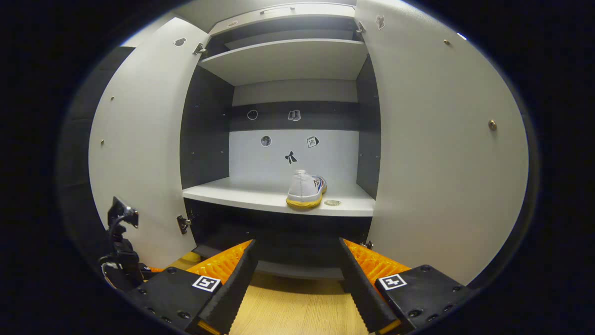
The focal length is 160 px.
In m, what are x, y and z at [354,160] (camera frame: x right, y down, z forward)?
(0.200, -0.028, 0.541)

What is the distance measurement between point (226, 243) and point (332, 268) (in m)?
0.317

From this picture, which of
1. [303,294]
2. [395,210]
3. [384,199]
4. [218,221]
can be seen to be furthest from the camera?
[218,221]

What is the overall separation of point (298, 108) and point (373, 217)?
0.464 meters

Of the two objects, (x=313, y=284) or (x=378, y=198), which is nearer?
(x=378, y=198)

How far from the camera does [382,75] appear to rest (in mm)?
222

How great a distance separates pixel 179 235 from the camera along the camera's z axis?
30.1cm

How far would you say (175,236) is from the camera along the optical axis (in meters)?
0.285

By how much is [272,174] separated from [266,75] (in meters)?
0.422

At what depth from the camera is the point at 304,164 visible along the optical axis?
560 mm

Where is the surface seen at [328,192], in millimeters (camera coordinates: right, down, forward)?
(80, 74, 409)

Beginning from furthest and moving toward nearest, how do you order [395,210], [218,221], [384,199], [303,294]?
[218,221]
[303,294]
[384,199]
[395,210]

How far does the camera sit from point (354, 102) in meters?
0.517

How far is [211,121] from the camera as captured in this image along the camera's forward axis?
46.4 centimetres

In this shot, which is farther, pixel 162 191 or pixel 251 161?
pixel 251 161

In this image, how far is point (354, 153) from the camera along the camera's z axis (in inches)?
21.20

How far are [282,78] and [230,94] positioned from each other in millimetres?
220

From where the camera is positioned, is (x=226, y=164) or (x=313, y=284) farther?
(x=226, y=164)

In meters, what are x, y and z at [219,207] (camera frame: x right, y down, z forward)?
(-0.282, 0.160, 0.516)

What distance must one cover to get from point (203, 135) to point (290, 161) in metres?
0.315

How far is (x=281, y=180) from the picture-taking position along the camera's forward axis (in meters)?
0.567

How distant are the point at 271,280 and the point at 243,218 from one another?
0.298 meters

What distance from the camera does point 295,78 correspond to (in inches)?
20.64
